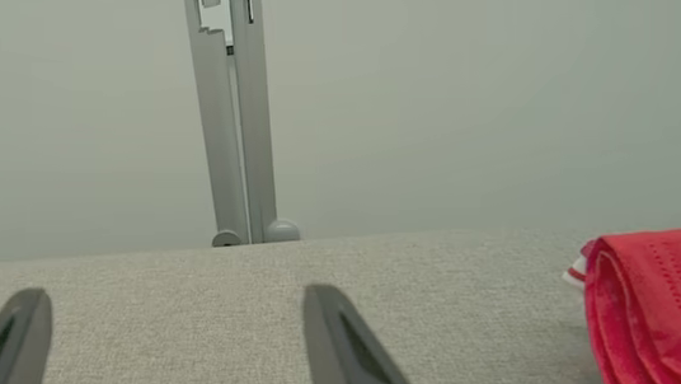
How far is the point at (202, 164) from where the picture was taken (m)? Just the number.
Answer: 0.709
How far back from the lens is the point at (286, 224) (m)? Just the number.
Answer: 0.753
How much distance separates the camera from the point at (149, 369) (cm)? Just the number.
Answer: 30.3
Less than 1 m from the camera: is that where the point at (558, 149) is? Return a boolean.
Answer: true
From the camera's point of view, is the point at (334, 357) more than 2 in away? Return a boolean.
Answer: true
